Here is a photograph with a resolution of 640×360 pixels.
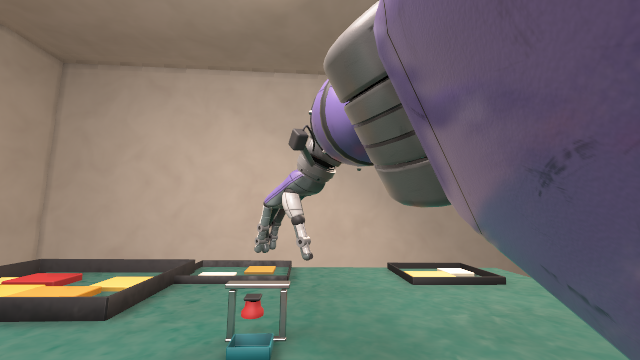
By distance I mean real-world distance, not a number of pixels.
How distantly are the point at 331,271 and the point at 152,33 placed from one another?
263.2 cm

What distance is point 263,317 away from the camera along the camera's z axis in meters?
0.66

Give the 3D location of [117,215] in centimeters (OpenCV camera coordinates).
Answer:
(-208.4, 36.5, 277.7)

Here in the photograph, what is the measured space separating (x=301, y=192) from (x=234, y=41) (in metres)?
2.59

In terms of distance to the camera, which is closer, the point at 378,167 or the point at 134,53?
the point at 378,167

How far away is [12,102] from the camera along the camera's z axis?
2436 millimetres

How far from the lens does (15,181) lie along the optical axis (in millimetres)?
2476

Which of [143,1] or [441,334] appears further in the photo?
[143,1]

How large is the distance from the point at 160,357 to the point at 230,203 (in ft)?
8.16

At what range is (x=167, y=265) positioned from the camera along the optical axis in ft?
3.70

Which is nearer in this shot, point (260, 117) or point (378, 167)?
point (378, 167)

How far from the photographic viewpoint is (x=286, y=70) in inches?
119.13

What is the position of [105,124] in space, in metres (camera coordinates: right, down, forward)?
(-2.292, -0.593, 2.883)

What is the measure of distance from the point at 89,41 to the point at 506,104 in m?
3.60

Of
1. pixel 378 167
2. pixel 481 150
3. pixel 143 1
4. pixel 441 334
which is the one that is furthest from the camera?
pixel 143 1

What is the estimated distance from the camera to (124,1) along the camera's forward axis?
81.19 inches

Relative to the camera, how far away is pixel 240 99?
3009 mm

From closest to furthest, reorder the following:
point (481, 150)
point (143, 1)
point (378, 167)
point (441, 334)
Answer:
point (481, 150)
point (378, 167)
point (441, 334)
point (143, 1)

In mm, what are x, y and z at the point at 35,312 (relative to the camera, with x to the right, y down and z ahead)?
(-648, 302, 614)

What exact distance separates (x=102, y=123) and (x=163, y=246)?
147.7cm

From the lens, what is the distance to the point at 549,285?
0.129 ft

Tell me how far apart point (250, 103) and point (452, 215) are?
2.57m

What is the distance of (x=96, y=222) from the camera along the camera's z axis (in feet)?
9.04
